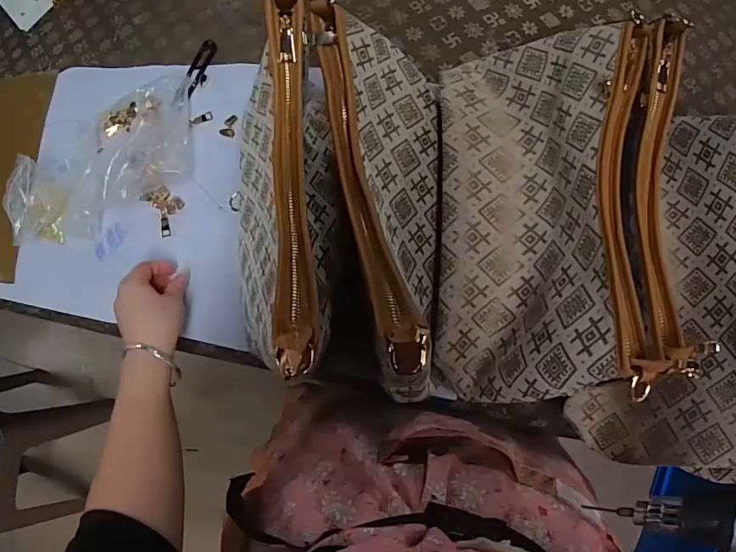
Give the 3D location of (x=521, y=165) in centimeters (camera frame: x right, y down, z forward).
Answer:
(14.5, -10.5, 46.5)

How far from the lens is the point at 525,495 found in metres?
0.340

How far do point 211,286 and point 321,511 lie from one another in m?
0.293

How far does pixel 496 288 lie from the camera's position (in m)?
0.457

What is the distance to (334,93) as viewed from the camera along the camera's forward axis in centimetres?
38.9

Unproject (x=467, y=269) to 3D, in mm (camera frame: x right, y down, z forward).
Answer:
(88, -7, 454)

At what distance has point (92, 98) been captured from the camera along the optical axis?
0.589 metres

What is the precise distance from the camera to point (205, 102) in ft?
1.929

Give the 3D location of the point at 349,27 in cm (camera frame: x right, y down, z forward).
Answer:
(-0.8, -20.0, 38.2)

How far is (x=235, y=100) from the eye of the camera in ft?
1.934

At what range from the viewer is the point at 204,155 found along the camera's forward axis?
0.571 meters

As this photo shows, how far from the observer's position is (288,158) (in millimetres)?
383

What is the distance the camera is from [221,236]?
560 mm
